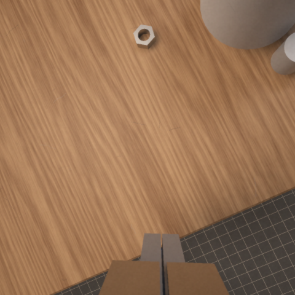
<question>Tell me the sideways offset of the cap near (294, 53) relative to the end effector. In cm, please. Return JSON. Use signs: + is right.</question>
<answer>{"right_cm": 9}</answer>
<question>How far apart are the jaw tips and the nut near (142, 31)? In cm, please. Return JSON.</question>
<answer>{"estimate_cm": 17}</answer>
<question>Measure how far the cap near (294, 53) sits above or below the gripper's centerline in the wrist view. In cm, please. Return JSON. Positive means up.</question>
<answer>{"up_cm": 12}</answer>
